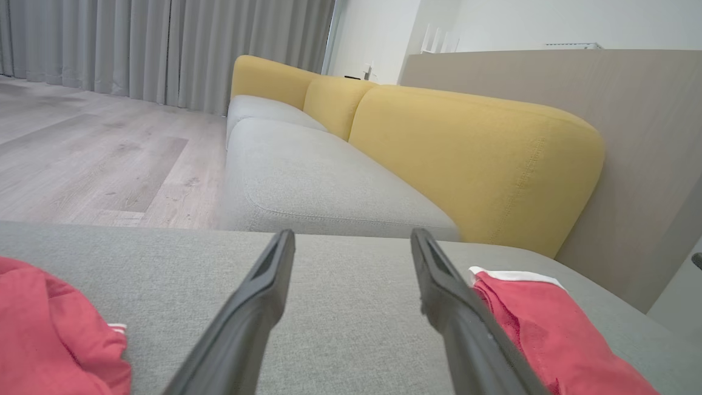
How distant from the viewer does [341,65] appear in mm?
2875

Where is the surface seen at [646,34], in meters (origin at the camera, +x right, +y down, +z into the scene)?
(0.988, -0.547, 0.966)

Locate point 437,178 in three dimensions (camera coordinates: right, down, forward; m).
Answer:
(0.274, -0.058, 0.948)

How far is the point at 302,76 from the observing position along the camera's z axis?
8.524 feet

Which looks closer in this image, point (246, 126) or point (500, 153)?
point (500, 153)

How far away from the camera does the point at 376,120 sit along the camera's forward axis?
4.619 feet

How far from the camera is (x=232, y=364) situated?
0.192 ft

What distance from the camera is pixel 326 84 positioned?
2.13 m

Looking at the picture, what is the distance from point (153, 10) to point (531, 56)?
10.495ft

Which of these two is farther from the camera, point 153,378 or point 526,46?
point 526,46

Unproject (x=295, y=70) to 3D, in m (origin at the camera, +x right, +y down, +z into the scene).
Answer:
(-0.481, -1.094, 2.628)

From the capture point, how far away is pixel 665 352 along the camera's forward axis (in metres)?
0.36

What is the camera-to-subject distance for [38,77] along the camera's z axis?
257.0 centimetres

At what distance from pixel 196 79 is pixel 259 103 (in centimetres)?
142.6

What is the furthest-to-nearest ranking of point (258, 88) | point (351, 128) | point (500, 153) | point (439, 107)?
point (258, 88) > point (351, 128) > point (439, 107) > point (500, 153)

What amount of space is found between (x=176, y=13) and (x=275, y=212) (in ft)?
10.47

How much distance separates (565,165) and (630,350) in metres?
0.49

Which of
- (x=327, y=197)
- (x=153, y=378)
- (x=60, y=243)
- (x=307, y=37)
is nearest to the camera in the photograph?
(x=153, y=378)

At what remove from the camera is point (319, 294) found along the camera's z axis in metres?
0.29

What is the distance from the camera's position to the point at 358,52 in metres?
2.50

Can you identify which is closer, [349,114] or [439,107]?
[439,107]

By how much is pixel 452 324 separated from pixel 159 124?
2680mm

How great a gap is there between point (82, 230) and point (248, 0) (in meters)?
3.39
